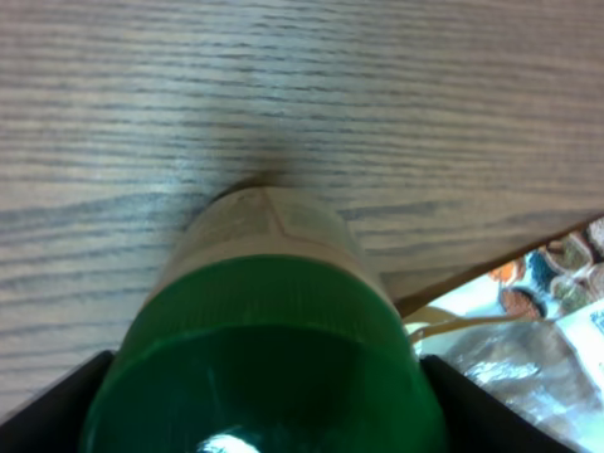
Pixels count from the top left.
Prompt: Could you work out the distance between the spot at column 19, row 240 and the spot at column 459, row 201? Give it in inches. Return JSON.
Response: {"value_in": 6.6}

Prompt: What's the camera depth reading for the spot at column 459, row 201? Give it in inches. Return JSON.
Response: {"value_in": 6.5}

Prompt: What's the range from the camera to the spot at column 84, row 378? Give it in inches. Return JSON.
Response: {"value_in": 3.0}

